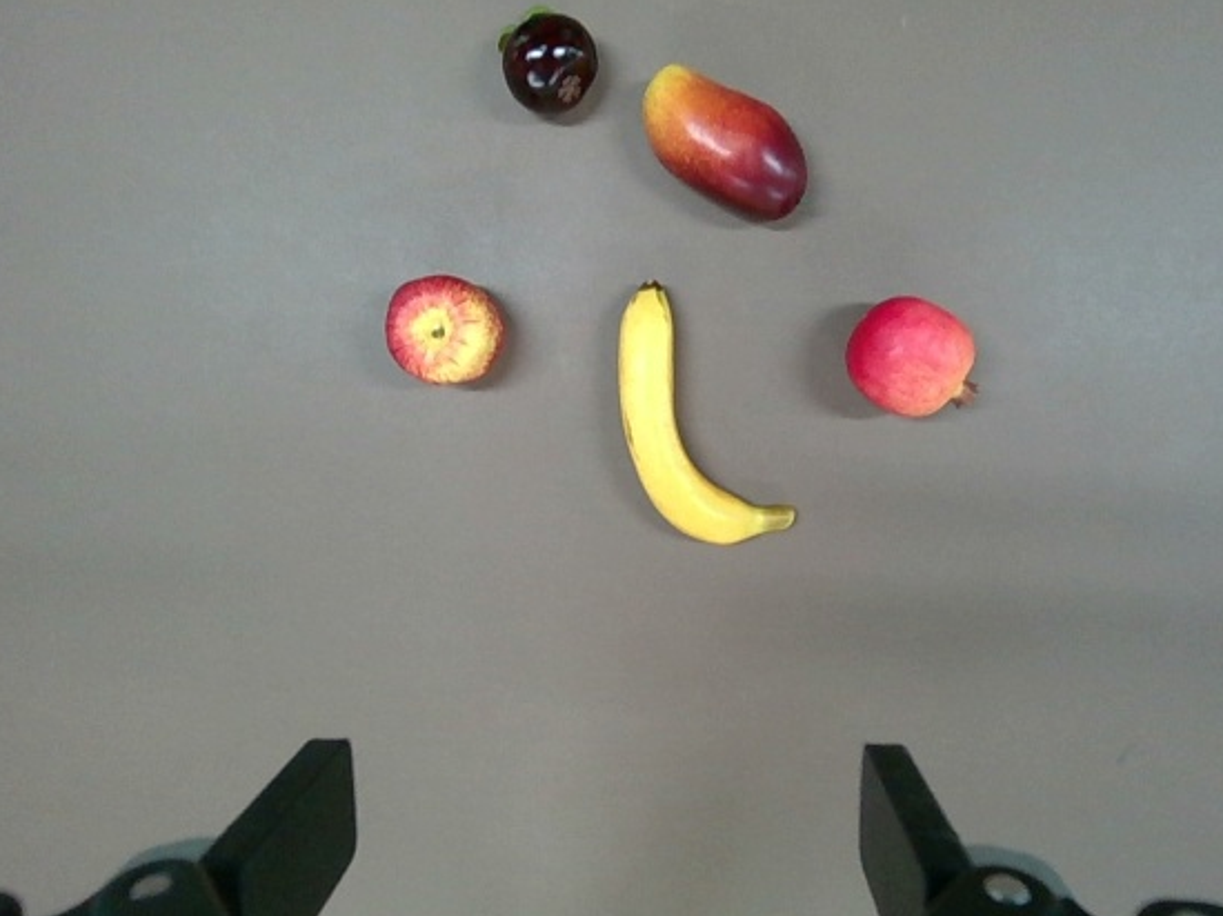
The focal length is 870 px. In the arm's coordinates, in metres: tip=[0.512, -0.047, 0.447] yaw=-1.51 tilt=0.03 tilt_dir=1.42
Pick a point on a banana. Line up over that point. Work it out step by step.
Banana: at (706, 510)
Where the gripper would land: (666, 505)
Gap right in the picture ≈ 0.027 m
Gap up in the picture ≈ -0.005 m
Picture right, in the arm's axes = (cos(yaw), sin(yaw)) = (cos(-1.51), sin(-1.51)) = (0.061, -0.998)
Picture up, in the arm's axes = (-sin(yaw), cos(yaw)) = (0.998, 0.061)
Move = gap right * picture right + gap up * picture up = 0.027 * (0.061, -0.998) + (-0.005) * (0.998, 0.061) = (-0.003, -0.027) m
New position = tip + move = (0.512, -0.047) + (-0.003, -0.027) = (0.509, -0.074) m
Distance to move = sqrt((-0.003)^2 + (-0.027)^2) = 0.027 m
Lined up already (within 0.02 m)? 0.027 >= 0.02, so no
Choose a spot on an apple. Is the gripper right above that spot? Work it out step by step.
Apple: at (443, 319)
Where the gripper would land: (666, 505)
Gap right in the picture ≈ -0.137 m
Gap up in the picture ≈ 0.124 m
Picture right, in the arm's axes = (cos(yaw), sin(yaw)) = (cos(-1.51), sin(-1.51)) = (0.061, -0.998)
Picture up, in the arm's axes = (-sin(yaw), cos(yaw)) = (0.998, 0.061)
Move = gap right * picture right + gap up * picture up = -0.137 * (0.061, -0.998) + 0.124 * (0.998, 0.061) = (0.115, 0.144) m
New position = tip + move = (0.512, -0.047) + (0.115, 0.144) = (0.627, 0.097) m
Distance to move = sqrt(0.115^2 + 0.144^2) = 0.184 m
Lined up (within 0.02 m)? 0.184 >= 0.02, so no
